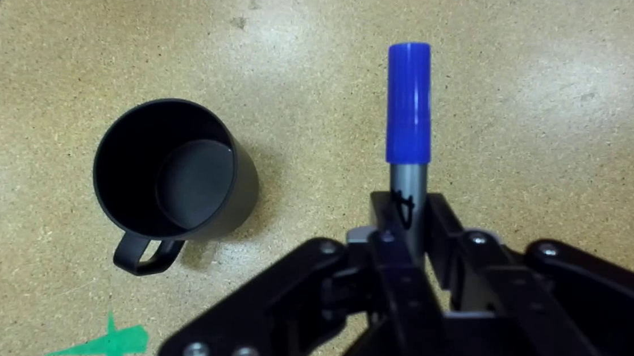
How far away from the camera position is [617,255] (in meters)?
0.31

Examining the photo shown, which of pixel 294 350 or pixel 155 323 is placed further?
pixel 155 323

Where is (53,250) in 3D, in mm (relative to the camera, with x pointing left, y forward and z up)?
(207, 338, -57)

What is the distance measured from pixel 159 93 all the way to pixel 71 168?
93 mm

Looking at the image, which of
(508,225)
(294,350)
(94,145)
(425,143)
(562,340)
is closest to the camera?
(562,340)

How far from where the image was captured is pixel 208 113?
0.25 m

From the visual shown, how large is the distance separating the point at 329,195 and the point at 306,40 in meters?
0.14

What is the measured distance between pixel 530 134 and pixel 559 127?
0.03 meters

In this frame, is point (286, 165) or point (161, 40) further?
point (161, 40)

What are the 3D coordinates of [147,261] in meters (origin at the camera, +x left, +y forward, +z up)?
(0.108, 0.274, -0.054)

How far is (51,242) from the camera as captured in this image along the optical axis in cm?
34.0

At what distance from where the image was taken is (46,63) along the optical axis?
0.37 meters

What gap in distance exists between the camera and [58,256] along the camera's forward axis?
33.7 cm

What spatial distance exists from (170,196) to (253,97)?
0.350 ft

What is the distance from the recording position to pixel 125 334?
325mm

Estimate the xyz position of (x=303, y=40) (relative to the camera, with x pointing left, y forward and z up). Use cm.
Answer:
(1.1, 36.4, 12.1)

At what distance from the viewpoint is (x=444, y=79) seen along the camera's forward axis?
0.35m

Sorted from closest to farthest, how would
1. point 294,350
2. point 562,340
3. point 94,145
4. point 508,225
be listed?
point 562,340
point 294,350
point 508,225
point 94,145

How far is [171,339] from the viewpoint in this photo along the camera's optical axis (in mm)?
88

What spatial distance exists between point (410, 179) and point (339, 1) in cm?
26.4

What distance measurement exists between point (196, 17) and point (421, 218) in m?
0.30

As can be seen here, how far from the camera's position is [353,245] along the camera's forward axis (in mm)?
133

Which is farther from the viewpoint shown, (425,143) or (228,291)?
(228,291)
